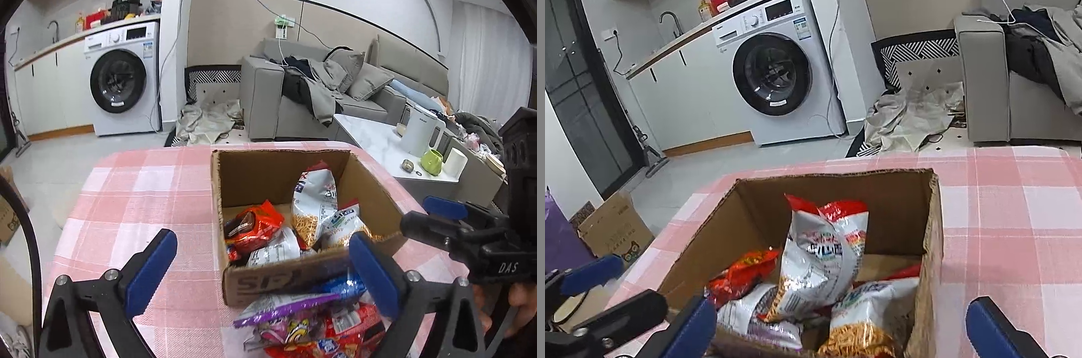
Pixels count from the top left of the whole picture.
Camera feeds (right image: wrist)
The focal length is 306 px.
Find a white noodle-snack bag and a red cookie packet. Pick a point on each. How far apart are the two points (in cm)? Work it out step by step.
White noodle-snack bag: at (822, 253), depth ≈ 21.3 cm
Red cookie packet: at (741, 274), depth ≈ 24.3 cm
Difference in the image plane ≈ 7.4 cm
Depth difference = 24.3 - 21.3 = 3.0 cm
Total distance = √(difference in the image plane² + depth difference²) = √(7.4² + 3.0²) = 8.0 cm
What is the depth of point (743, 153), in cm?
216.6
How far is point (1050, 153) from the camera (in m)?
0.39
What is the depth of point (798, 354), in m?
0.14
